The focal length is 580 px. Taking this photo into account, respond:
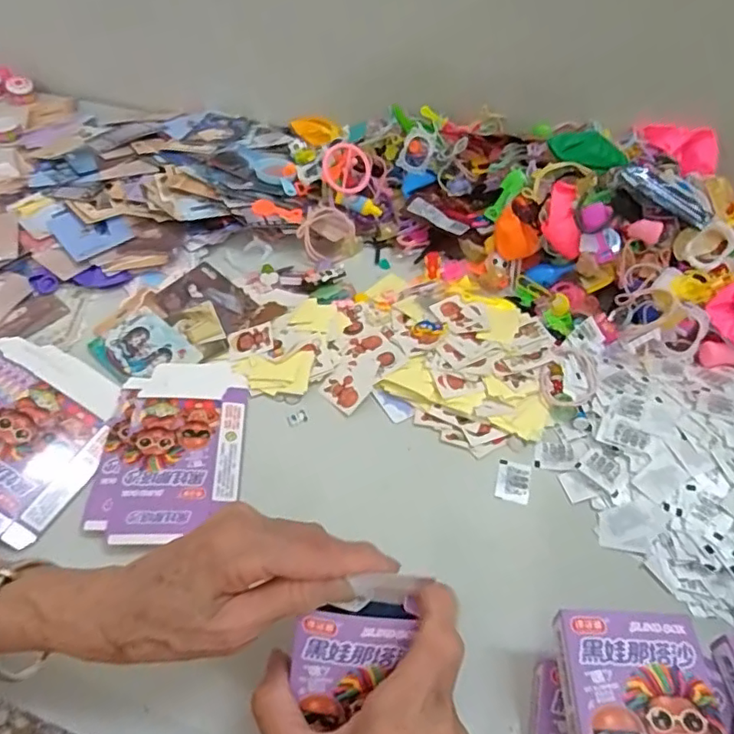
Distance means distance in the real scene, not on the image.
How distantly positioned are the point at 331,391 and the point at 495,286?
0.629 feet

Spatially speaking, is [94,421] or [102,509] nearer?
[102,509]

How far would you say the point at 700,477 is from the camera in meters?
0.39

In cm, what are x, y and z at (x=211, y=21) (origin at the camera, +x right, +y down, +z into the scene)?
(-19.5, -43.4, 72.8)

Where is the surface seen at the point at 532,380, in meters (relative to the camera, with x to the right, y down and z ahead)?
(0.131, 0.011, 0.459)

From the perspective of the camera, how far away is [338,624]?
0.28 metres

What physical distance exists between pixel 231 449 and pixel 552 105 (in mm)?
545

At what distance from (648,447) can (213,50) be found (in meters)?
0.73

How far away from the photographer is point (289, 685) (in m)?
0.28

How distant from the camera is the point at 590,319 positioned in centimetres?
48.6

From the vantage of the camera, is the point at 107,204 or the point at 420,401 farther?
the point at 107,204

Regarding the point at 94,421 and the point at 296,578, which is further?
the point at 94,421

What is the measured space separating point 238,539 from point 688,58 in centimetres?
70.6

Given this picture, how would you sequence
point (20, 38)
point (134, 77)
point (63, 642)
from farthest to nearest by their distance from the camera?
point (134, 77)
point (20, 38)
point (63, 642)

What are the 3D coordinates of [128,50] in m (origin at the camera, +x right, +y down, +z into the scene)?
(-0.305, -0.403, 0.740)

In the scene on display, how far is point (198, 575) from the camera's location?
255 millimetres

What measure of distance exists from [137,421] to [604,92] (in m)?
0.62

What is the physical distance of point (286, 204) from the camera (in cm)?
59.0

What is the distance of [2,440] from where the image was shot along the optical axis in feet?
1.34

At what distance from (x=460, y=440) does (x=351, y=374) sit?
10.4 cm

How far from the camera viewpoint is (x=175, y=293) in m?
0.54

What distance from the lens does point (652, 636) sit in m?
0.29

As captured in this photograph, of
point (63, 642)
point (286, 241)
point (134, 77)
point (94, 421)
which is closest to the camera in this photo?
point (63, 642)
